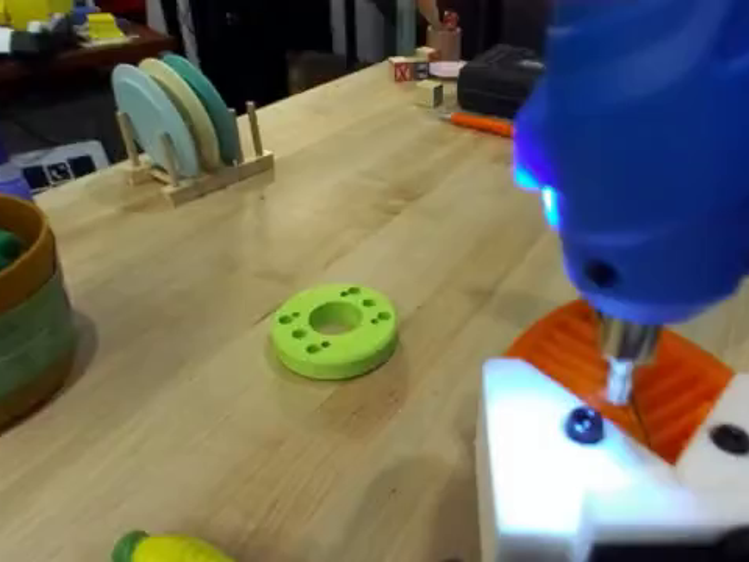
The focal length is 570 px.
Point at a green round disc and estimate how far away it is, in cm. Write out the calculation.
Position in the image: (333, 336)
Edges: (272, 331), (395, 331)
Apparent size = 395 - 272 = 123 px
Physical size ~ 8.5 cm
Depth = focal length * physical size / apparent size = 570 * 8.5 / 123 = 39.4 cm
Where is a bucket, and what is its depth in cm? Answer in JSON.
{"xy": [21, 337], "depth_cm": 32.0}
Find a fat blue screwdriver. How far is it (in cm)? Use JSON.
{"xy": [670, 114], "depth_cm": 10.1}
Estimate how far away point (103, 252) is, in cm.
49.1
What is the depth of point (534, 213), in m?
0.593
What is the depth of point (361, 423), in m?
0.358
